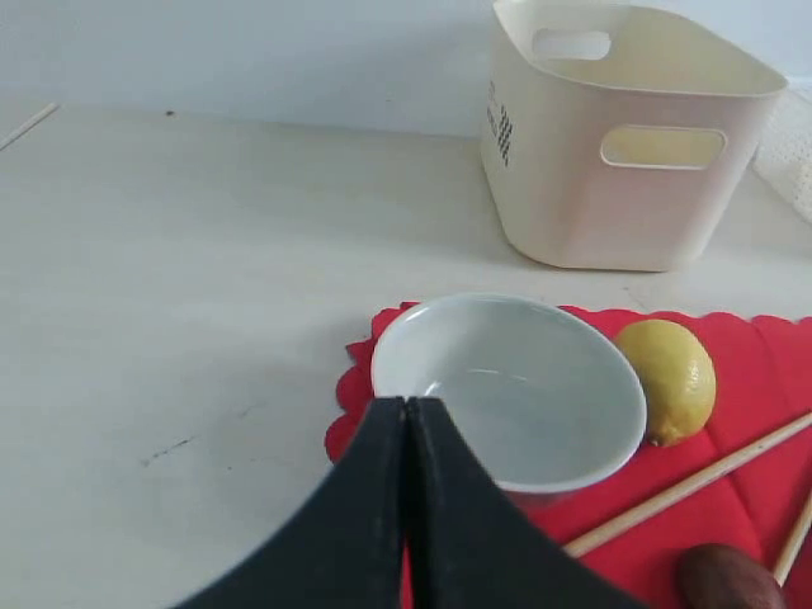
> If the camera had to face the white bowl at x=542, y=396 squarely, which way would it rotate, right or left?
Right.
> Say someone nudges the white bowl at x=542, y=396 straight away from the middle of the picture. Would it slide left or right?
Right.
